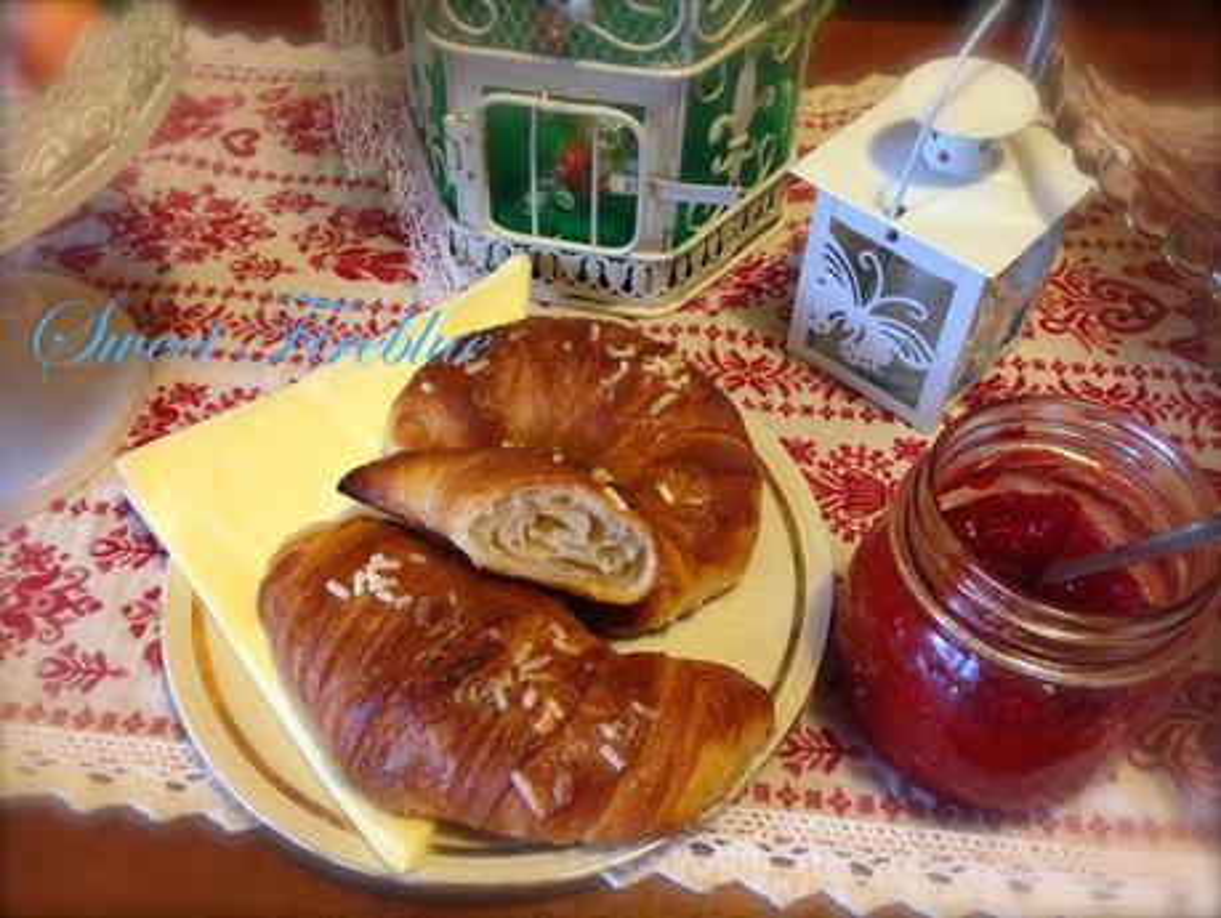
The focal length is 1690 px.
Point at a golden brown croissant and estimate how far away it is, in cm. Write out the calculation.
Location: (493, 695)
Edges: (259, 600), (727, 786)
Size in the image = √((727 − 259)² + (786 − 600)²) = 504 px
True size ≈ 13.8 cm
Depth = focal length × true size ÷ size in the image = 1690 × 13.8 ÷ 504 = 46.3 cm
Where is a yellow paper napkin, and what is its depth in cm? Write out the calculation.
Location: (288, 493)
Edges: (267, 701), (320, 371)
Size in the image = √((320 − 267)² + (701 − 371)²) = 334 px
True size ≈ 10.5 cm
Depth = focal length × true size ÷ size in the image = 1690 × 10.5 ÷ 334 = 53.1 cm
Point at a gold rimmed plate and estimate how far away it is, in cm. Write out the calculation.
Location: (472, 860)
Edges: (222, 780), (828, 615)
Size in the image = √((828 − 222)² + (780 − 615)²) = 628 px
True size ≈ 18.5 cm
Depth = focal length × true size ÷ size in the image = 1690 × 18.5 ÷ 628 = 49.8 cm
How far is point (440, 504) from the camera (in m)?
0.486
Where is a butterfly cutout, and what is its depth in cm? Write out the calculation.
Location: (868, 315)
Edges: (823, 248), (919, 368)
Size in the image = √((919 − 823)² + (368 − 248)²) = 154 px
True size ≈ 5.3 cm
Depth = focal length × true size ÷ size in the image = 1690 × 5.3 ÷ 154 = 58.2 cm
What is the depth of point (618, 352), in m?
0.547
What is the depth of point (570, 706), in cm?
46.1
